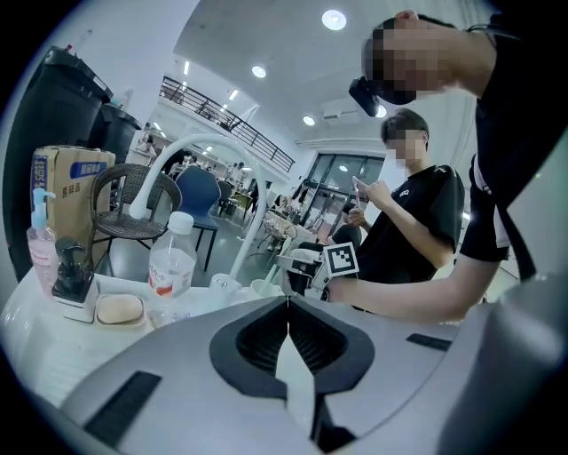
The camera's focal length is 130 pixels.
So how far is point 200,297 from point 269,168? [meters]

It's about 6.366 m.

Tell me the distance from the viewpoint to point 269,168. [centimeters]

587.6 cm.

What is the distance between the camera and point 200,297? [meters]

Somewhere near 0.269 m.

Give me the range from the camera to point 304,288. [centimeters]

Maybe 31.5 cm.

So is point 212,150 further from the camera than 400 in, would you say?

No

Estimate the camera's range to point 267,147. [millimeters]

It's 5599 mm away.

